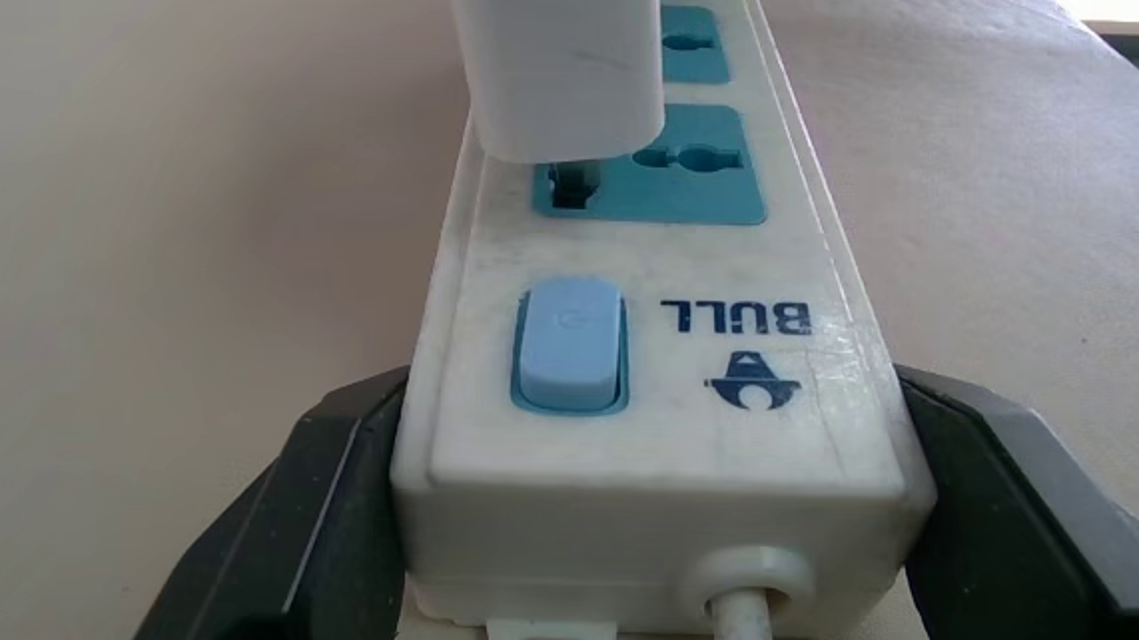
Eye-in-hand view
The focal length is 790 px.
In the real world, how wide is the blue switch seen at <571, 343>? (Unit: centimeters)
1.2
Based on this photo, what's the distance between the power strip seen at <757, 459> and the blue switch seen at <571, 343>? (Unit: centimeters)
2.3
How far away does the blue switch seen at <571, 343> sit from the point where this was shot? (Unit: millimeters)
87
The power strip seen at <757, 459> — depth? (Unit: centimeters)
8.1
